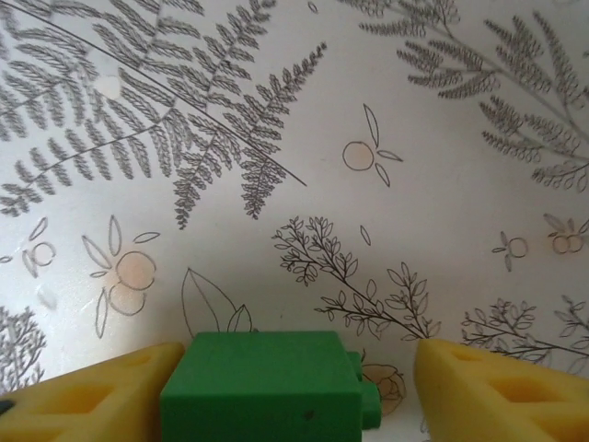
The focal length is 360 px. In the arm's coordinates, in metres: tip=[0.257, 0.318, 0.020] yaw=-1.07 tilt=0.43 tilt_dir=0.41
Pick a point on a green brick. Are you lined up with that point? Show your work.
Green brick: pixel (263, 391)
Going straight down, the gripper lands at: (301, 357)
Gap right in the picture: about -0.008 m
Gap up in the picture: about 0.003 m
Picture right, in the arm's axes = (cos(yaw), sin(yaw)) = (cos(-1.07), sin(-1.07)) = (0.480, -0.877)
Picture up, in the arm's axes = (-sin(yaw), cos(yaw)) = (0.877, 0.480)
Move = gap right * picture right + gap up * picture up = -0.008 * (0.480, -0.877) + 0.003 * (0.877, 0.480) = (-0.001, 0.008) m
New position = tip + move = (0.257, 0.318) + (-0.001, 0.008) = (0.256, 0.326) m
Distance to move = sqrt((-0.001)^2 + 0.008^2) = 0.008 m
Lined up (within 0.02 m)? 0.008 < 0.02, so yes
